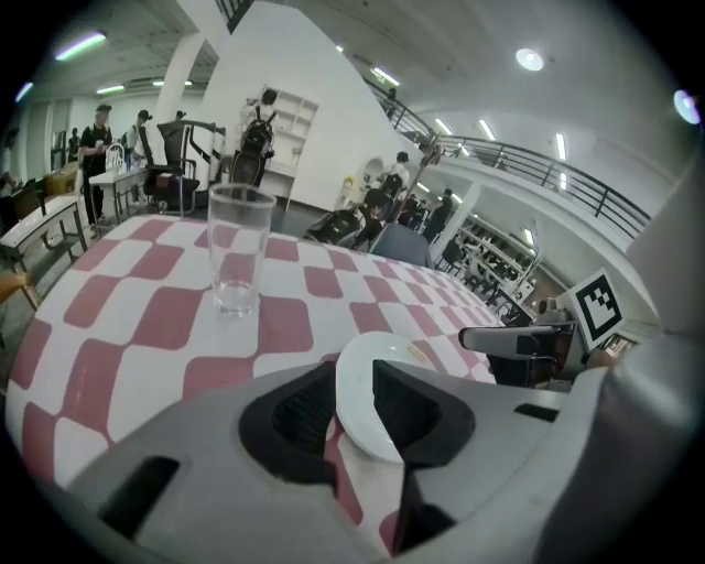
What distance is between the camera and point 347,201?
3.177m

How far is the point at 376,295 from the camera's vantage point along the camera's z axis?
332mm

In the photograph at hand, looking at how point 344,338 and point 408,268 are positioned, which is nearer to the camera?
point 344,338

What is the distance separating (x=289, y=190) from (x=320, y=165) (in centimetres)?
76.1

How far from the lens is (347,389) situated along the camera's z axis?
0.152m

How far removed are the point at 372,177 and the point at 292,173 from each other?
1839mm

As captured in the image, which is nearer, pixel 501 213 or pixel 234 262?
pixel 234 262

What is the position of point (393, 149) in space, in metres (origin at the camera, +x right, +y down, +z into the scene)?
(0.932, -2.975, 3.123)

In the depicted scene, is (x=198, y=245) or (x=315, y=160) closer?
(x=198, y=245)

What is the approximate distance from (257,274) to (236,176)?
2274 mm

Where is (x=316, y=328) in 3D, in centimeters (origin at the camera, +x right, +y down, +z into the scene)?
(-4.7, 6.3, 21.0)

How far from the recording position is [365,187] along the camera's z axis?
333.8cm

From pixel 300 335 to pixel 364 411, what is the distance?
111mm

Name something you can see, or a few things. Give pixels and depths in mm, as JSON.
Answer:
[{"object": "plate", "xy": [358, 384], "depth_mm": 164}]

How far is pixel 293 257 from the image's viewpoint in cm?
31.5

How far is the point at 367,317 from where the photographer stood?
269 millimetres

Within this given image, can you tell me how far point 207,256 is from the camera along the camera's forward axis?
0.702 ft

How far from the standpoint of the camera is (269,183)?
2698 millimetres
